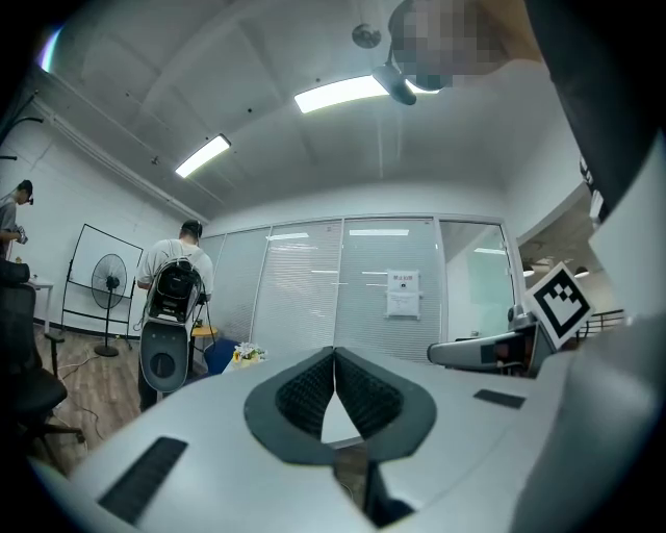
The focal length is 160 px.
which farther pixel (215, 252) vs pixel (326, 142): Pixel (215, 252)
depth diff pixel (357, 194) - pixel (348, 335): 1.6 feet
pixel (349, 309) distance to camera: 5.8 feet
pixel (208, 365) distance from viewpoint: 4.4 feet
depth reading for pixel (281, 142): 7.6 feet
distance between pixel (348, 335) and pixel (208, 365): 5.5 feet
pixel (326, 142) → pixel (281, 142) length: 2.7 feet
